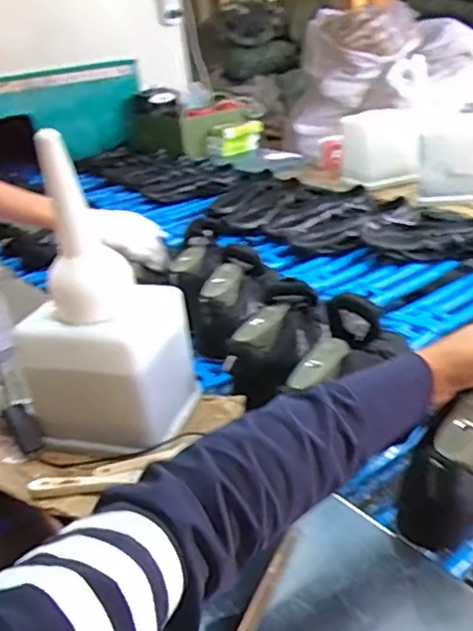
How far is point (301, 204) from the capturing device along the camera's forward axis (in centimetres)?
150.8

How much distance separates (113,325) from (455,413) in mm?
356

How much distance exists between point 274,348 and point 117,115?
1537mm

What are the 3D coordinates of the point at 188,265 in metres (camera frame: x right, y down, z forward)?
(-0.078, -0.082, 1.017)

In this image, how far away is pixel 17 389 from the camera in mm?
750

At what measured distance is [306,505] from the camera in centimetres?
45.9

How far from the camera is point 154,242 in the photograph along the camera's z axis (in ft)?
3.375

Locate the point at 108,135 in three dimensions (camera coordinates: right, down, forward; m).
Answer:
(-0.428, -0.599, 2.096)

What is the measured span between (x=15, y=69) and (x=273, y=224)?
0.859 metres

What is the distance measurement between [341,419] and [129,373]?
24.7 cm

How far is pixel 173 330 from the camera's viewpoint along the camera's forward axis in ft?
2.342

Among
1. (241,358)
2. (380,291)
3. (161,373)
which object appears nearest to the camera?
(161,373)

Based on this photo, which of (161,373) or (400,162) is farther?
(400,162)

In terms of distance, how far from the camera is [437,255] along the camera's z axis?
115.7cm

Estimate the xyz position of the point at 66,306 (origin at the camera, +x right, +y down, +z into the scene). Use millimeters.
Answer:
(-179, -10, 655)

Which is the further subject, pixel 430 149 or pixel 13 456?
pixel 430 149

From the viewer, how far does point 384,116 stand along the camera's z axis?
4.604ft

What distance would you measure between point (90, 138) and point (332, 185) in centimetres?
93.4

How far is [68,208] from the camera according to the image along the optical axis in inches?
25.41

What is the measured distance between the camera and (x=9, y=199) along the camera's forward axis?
95.8cm

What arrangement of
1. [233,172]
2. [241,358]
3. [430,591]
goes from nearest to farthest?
[430,591], [241,358], [233,172]

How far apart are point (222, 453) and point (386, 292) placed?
30.33 inches

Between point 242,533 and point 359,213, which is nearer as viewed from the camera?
point 242,533
